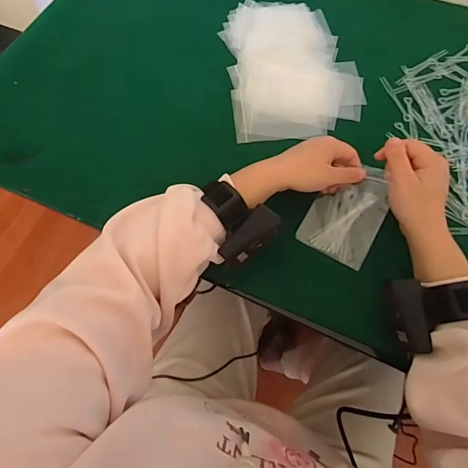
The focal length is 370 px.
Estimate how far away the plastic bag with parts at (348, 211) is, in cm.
44.6
